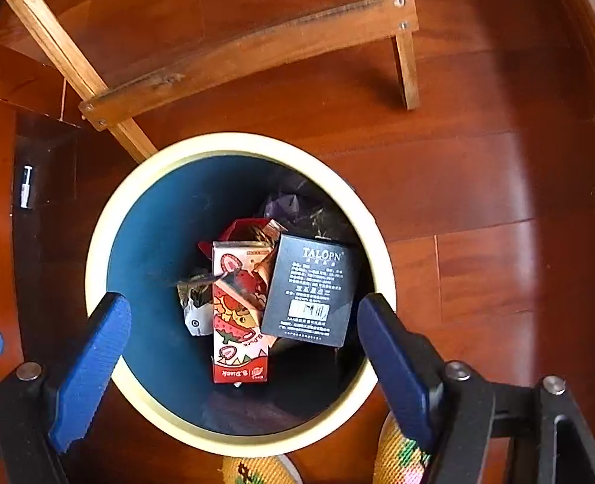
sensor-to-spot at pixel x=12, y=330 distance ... 39.9 cm
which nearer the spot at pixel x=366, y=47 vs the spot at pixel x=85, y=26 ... the spot at pixel x=366, y=47
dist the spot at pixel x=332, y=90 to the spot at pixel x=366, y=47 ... 8.5 cm
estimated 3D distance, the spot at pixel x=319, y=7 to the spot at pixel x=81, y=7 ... 54.3 cm
